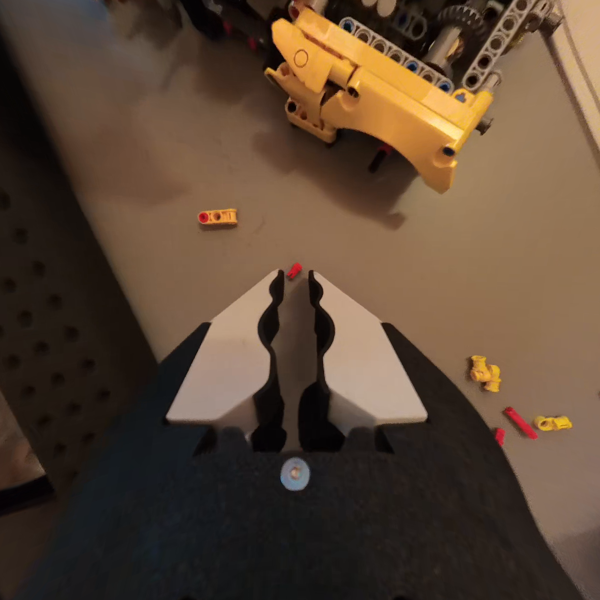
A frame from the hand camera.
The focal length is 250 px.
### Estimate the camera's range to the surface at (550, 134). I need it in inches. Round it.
around 6 in

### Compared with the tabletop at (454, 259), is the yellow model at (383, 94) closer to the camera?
yes

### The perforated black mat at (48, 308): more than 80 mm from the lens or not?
yes

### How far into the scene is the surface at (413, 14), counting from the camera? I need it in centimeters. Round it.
around 11 cm

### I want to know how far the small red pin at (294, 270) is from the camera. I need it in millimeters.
around 157 mm

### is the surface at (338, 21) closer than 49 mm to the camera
no

